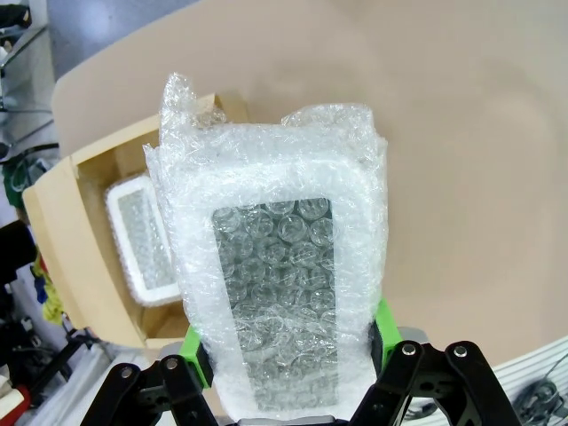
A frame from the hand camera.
Prompt: Work out whether point <422, 250> or the bubble-wrapped clock near <276, 267> is the more distant one.
Response: point <422, 250>

Prompt: Please identify which of point <460, 135> and point <399, 293> is nearest the camera.
Response: point <460, 135>

Prompt: Between point <144, 14> and point <116, 351>, which is nearer the lens?
Response: point <144, 14>

Prompt: What is the depth value of point <404, 239> (millimeters)? Number only.
Response: 360

